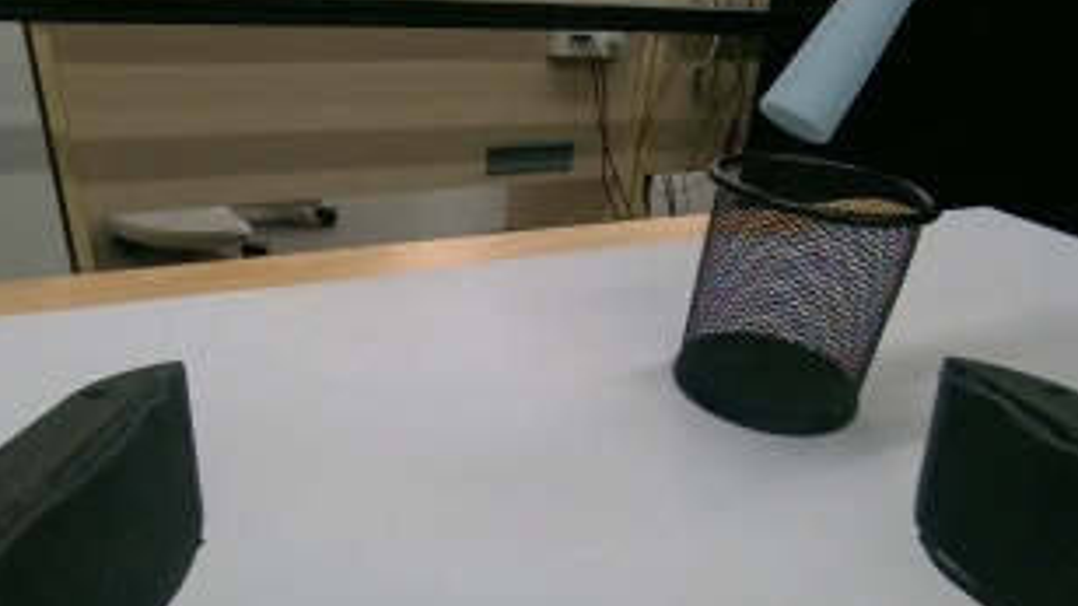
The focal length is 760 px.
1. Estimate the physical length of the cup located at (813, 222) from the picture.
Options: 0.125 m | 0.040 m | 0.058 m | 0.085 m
0.125 m
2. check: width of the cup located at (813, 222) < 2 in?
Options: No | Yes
No
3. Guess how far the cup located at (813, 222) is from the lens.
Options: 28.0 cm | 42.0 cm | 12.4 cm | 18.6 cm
28.0 cm
